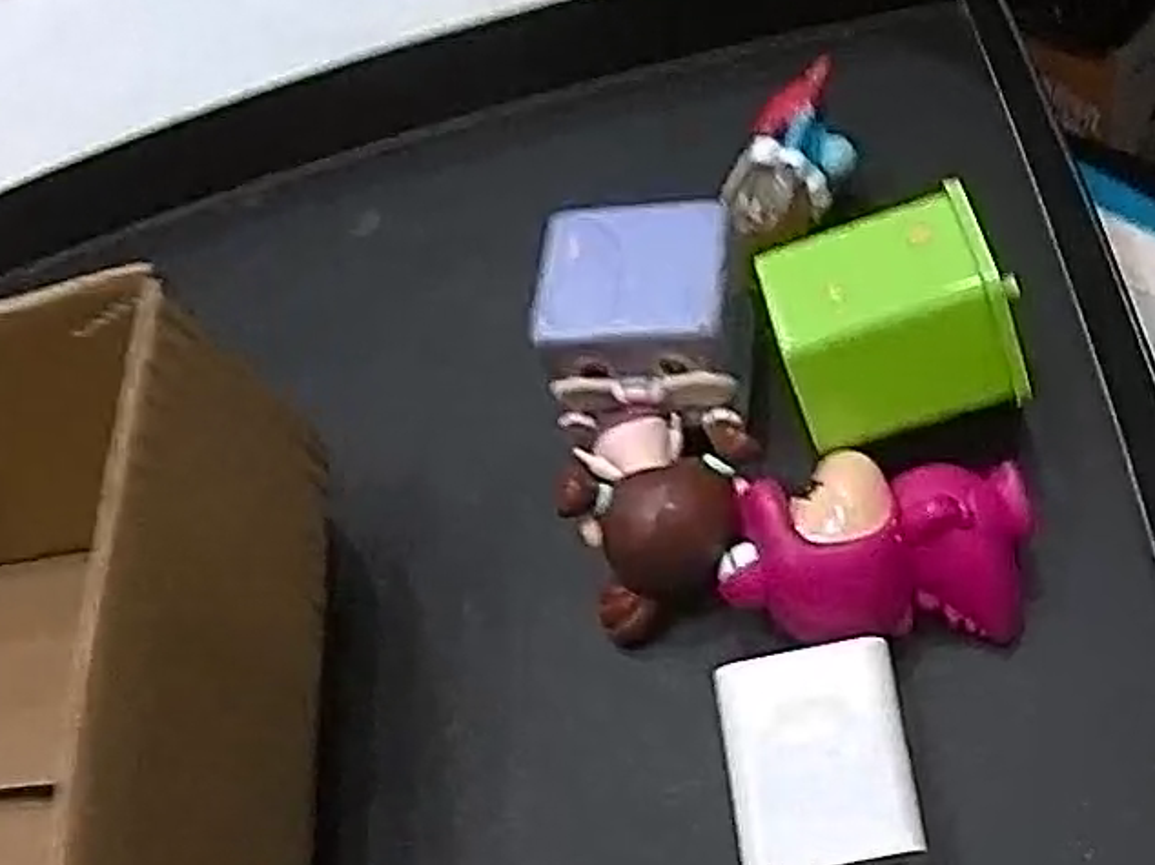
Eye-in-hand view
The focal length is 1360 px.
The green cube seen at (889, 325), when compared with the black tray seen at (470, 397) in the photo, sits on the right.
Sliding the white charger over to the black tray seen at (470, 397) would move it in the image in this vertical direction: up.
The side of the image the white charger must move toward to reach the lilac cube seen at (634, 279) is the left.
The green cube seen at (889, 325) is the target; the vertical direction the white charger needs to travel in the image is up.
